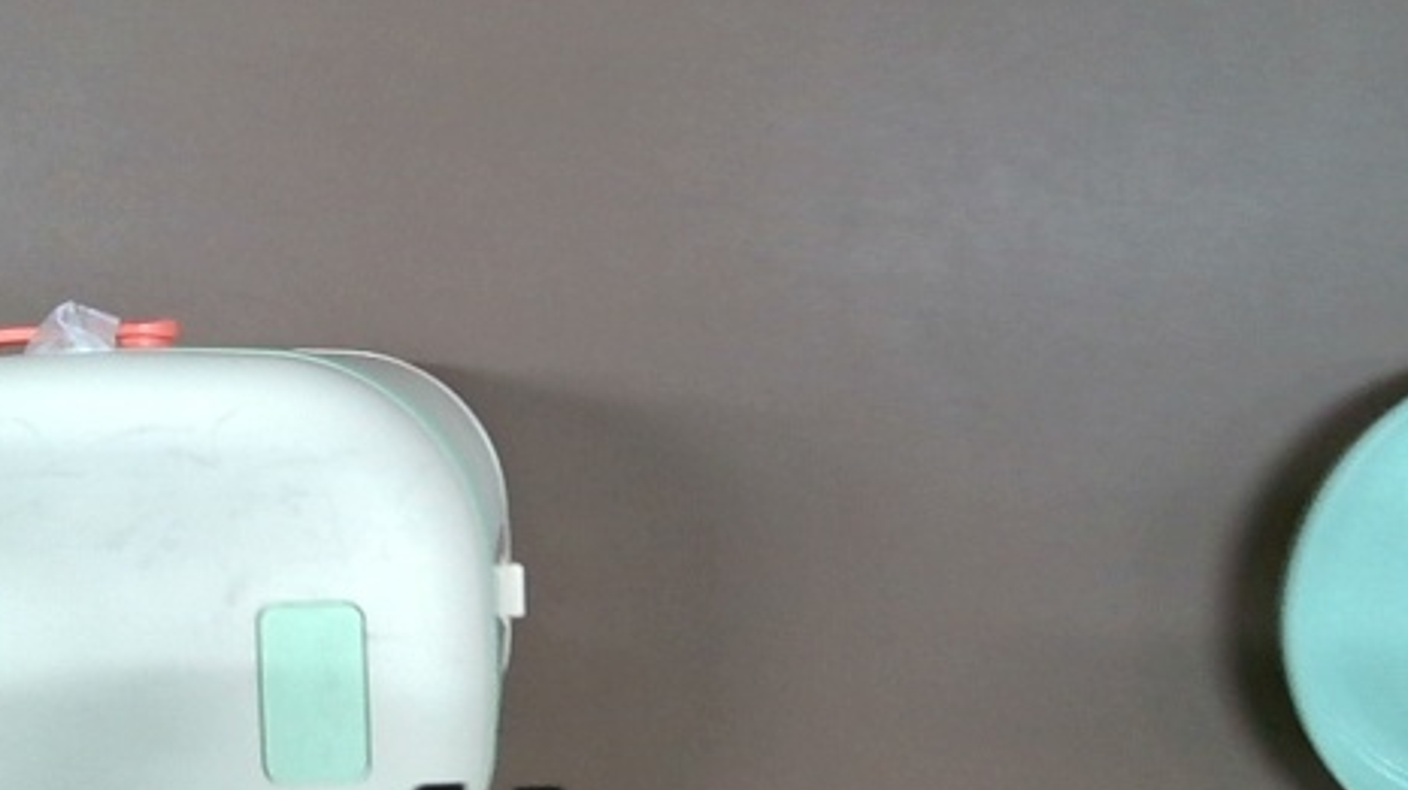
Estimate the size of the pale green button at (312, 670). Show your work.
Real size ≈ 4.6 cm
Edge pixels: (309, 600), (317, 785)
Size in the image = sqrt((317 - 309)^2 + (785 - 600)^2) = 185 px
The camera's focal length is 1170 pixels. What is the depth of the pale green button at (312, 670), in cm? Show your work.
Distance = focal length * real size / size in the image = 1170 * 4.6 / 185 = 29.1 cm
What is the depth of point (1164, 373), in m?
0.45
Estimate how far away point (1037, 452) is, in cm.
45.4
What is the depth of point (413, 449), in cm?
28.8
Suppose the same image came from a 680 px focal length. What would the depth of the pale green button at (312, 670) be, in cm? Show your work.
Distance = focal length * real size / size in the image = 680 * 4.6 / 185 = 16.9 cm
